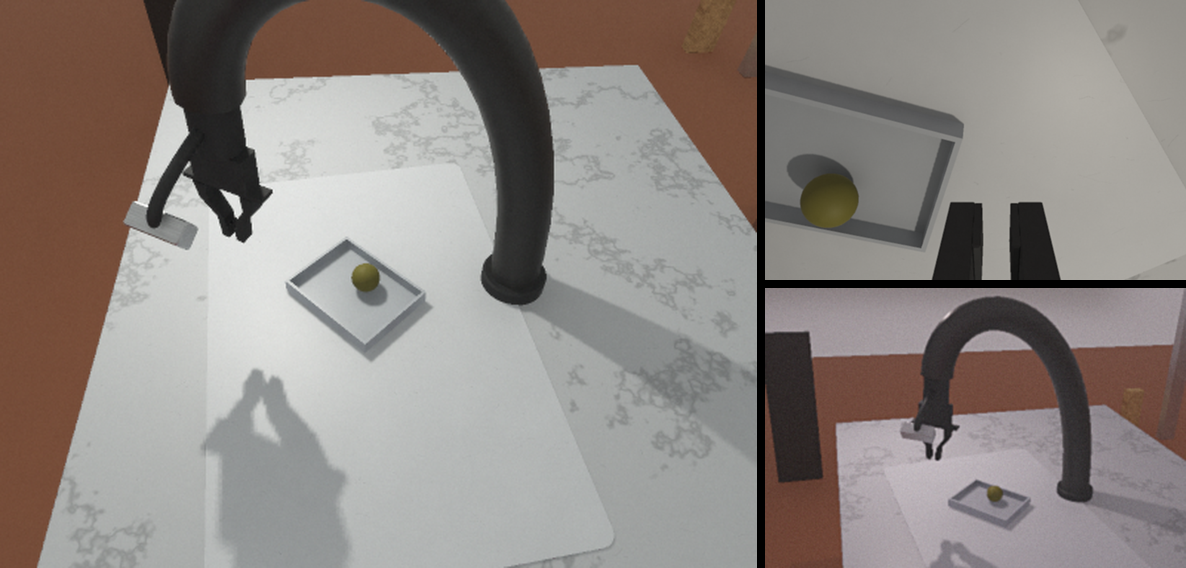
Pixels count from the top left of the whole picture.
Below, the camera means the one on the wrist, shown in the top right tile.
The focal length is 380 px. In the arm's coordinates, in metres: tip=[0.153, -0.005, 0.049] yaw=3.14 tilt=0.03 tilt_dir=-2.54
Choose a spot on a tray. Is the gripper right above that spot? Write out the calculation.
Tray: at (859, 155)
Where the gripper would land: (990, 61)
Gap right in the picture ≈ -0.098 m
Gap up in the picture ≈ -0.071 m
Picture right, in the arm's axes = (cos(yaw), sin(yaw)) = (cos(3.14), sin(3.14)) = (-1.000, 0.002)
Picture up, in the arm's axes = (-sin(yaw), cos(yaw)) = (-0.002, -1.000)
Move = gap right × picture right + gap up × picture up = -0.098 × (-1.000, 0.002) + (-0.071) × (-0.002, -1.000) = (0.098, 0.071) m
New position = tip + move = (0.153, -0.005) + (0.098, 0.071) = (0.251, 0.066) m
Distance to move = √(0.098² + 0.071²) = 0.121 m
Lined up (within 0.02 m)? 0.121 ≥ 0.02, so no
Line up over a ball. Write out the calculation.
Ball: at (829, 200)
Where the gripper would land: (990, 61)
Gap right in the picture ≈ -0.112 m
Gap up in the picture ≈ -0.085 m
Picture right, in the arm's axes = (cos(yaw), sin(yaw)) = (cos(3.14), sin(3.14)) = (-1.000, 0.002)
Picture up, in the arm's axes = (-sin(yaw), cos(yaw)) = (-0.002, -1.000)
Move = gap right × picture right + gap up × picture up = -0.112 × (-1.000, 0.002) + (-0.085) × (-0.002, -1.000) = (0.112, 0.085) m
New position = tip + move = (0.153, -0.005) + (0.112, 0.085) = (0.265, 0.080) m
Distance to move = √(0.112² + 0.085²) = 0.141 m
Lined up before moving (within 0.02 m)? 0.141 ≥ 0.02, so no
